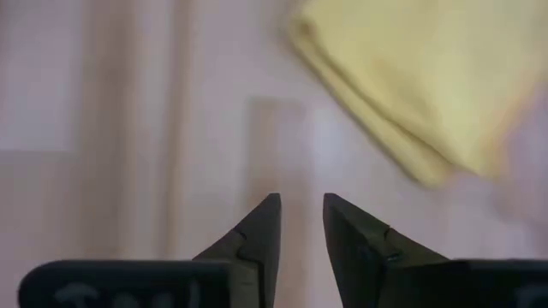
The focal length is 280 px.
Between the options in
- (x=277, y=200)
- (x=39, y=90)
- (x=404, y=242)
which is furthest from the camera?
(x=39, y=90)

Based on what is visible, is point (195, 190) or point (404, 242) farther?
point (195, 190)

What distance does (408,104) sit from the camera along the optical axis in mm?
189

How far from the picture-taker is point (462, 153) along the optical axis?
198mm

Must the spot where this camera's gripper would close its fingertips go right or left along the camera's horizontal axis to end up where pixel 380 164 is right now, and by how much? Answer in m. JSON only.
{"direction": "right", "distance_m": 0.059}

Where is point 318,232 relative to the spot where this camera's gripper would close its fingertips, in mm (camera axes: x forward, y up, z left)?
(62, -29, -16)

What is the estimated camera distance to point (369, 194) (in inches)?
7.10

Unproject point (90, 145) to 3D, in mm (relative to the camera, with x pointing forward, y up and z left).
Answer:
(144, 5, 97)

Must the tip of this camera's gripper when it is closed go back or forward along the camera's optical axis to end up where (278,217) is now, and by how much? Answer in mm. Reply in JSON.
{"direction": "back", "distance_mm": 22}

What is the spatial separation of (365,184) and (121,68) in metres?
0.16

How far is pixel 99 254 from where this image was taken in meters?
0.14

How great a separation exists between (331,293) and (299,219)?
0.05 metres

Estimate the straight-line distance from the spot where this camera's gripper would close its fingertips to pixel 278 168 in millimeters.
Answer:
59

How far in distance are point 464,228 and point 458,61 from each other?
0.394ft

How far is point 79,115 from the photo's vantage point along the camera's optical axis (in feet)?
0.47

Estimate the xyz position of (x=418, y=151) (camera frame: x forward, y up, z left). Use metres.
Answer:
(0.190, 0.003, -0.099)

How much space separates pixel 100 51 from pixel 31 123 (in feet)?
0.16

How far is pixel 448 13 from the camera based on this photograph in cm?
19.5

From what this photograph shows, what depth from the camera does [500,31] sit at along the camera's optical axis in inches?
8.11

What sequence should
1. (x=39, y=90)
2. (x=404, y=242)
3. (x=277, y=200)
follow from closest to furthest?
(x=404, y=242) → (x=277, y=200) → (x=39, y=90)

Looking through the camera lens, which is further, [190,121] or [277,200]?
[190,121]

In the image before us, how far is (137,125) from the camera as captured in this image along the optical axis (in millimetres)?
150

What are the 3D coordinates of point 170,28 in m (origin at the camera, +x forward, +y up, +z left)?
(0.156, 0.071, 0.059)

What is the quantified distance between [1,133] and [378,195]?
211 millimetres

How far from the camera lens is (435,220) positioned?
0.19 m

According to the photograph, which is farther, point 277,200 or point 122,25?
point 122,25

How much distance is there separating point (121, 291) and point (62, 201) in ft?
0.45
